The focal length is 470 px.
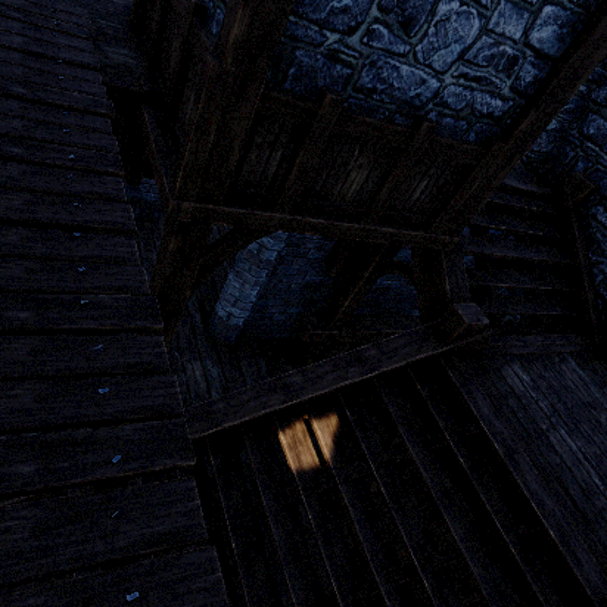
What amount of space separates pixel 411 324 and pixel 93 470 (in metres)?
7.74

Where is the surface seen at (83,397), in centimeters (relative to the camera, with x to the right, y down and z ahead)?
(-101, 43, 207)

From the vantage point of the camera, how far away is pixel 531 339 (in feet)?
21.7

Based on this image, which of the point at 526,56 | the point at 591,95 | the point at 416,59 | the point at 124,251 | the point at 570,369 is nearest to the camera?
the point at 124,251

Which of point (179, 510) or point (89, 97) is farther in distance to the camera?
point (89, 97)

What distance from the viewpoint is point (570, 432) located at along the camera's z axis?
18.5 ft

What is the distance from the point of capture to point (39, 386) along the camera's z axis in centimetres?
202

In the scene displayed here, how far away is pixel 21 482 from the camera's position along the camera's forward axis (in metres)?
1.72

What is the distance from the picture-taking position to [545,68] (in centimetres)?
442

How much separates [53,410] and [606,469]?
580 cm

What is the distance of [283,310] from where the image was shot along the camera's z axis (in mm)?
8285

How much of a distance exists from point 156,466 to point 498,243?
6162 millimetres

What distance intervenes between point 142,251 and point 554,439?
740cm

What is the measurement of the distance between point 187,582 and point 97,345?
1184 millimetres

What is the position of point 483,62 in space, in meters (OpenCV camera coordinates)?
(1.48, -1.98, 4.14)

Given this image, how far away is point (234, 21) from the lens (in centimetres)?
305

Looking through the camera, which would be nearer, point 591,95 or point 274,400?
point 274,400

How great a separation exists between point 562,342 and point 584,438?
5.52 feet

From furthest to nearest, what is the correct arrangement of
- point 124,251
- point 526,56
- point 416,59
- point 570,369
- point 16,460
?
point 570,369 → point 526,56 → point 416,59 → point 124,251 → point 16,460

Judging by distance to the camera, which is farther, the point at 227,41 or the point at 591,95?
the point at 591,95

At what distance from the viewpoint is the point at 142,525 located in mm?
1810

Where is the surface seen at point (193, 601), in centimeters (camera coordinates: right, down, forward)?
(-42, 113, 170)

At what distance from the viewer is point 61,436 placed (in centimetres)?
191
